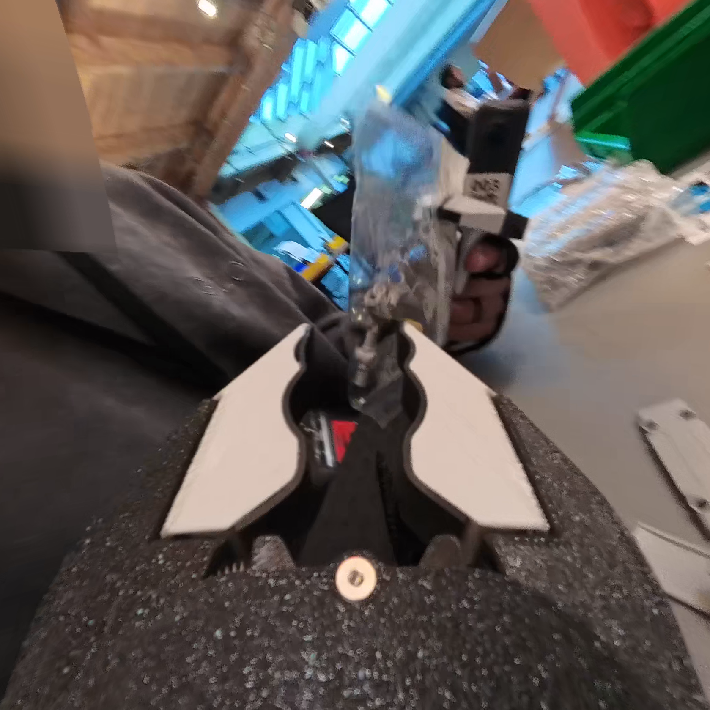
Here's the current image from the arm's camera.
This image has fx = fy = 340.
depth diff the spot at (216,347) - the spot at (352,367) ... 14.8 centimetres
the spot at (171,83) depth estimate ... 434.9 centimetres
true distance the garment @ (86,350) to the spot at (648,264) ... 47.1 centimetres
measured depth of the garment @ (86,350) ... 27.4 centimetres
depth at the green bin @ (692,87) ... 32.7 centimetres
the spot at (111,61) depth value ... 318.0 centimetres
